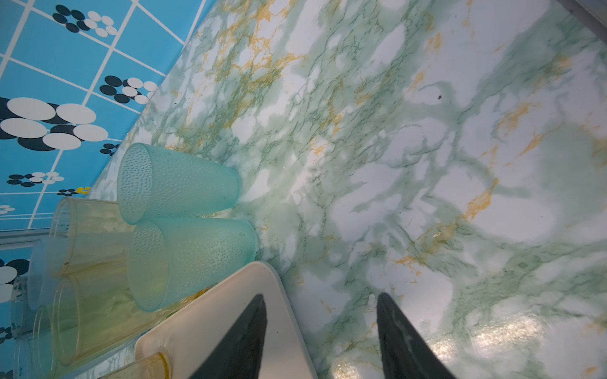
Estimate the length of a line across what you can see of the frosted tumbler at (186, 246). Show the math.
Actual span ~ 7.4 cm
Opposite edges: (173, 218), (205, 287)
Apparent span = sqrt((205 - 173)**2 + (287 - 218)**2) = 76 px
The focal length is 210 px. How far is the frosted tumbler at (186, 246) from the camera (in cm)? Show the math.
Distance from the camera = focal length * actual span / apparent span = 210 * 7.4 / 76 = 20.4 cm
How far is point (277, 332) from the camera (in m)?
0.258
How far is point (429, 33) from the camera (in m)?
0.201
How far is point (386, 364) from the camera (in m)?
0.087
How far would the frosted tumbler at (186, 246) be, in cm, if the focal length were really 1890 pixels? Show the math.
Distance from the camera = focal length * actual span / apparent span = 1890 * 7.4 / 76 = 184.0 cm
